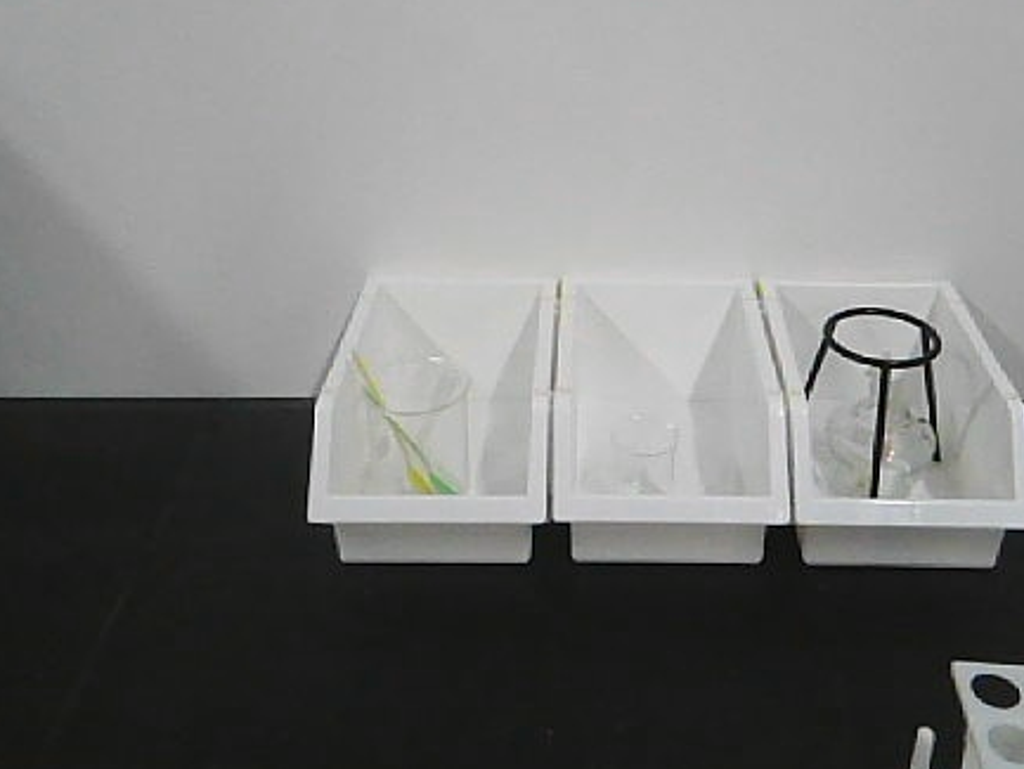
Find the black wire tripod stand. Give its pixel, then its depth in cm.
(826, 344), 92.9 cm
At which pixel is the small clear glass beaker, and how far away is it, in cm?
(642, 441), 90.5 cm
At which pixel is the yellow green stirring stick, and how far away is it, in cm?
(422, 474), 86.4 cm
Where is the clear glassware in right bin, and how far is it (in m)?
(873, 438), 0.856 m
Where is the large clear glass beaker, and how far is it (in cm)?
(415, 408), 95.0 cm
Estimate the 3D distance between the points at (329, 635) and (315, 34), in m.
0.423
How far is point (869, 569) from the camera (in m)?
0.791
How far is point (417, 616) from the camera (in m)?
0.745
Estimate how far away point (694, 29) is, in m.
0.854
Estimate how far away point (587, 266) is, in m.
0.936
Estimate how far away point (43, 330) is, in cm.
96.8
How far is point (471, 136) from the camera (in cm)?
89.1
